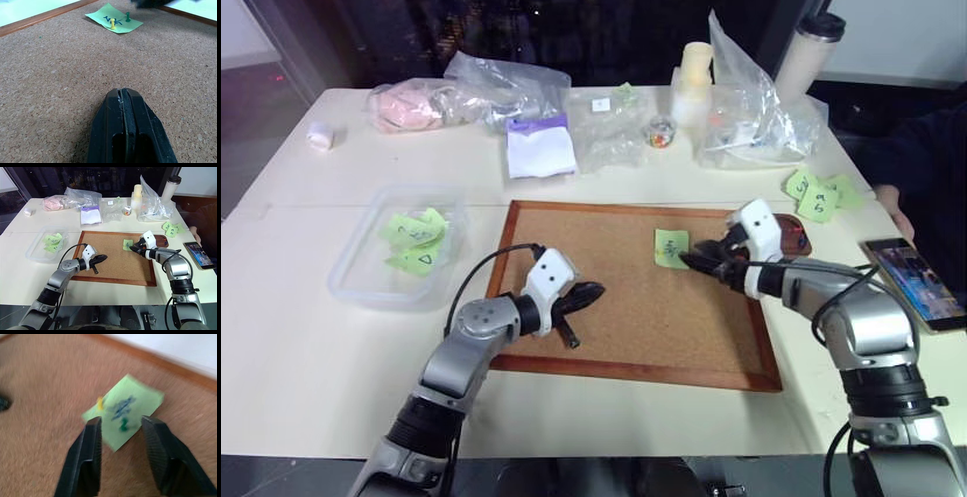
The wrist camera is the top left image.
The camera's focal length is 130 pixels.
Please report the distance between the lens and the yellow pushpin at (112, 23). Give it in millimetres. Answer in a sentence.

The camera is separated from the yellow pushpin at (112, 23) by 181 millimetres.

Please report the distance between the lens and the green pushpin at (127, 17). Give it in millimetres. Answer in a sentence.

The camera is separated from the green pushpin at (127, 17) by 203 millimetres.

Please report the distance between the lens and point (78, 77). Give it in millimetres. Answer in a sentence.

The camera is separated from point (78, 77) by 119 millimetres.

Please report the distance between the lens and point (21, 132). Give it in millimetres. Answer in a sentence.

The camera is separated from point (21, 132) by 85 millimetres.

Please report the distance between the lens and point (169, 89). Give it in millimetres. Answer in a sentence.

The camera is separated from point (169, 89) by 117 millimetres.

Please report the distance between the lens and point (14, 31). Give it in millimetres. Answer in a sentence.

The camera is separated from point (14, 31) by 162 millimetres.

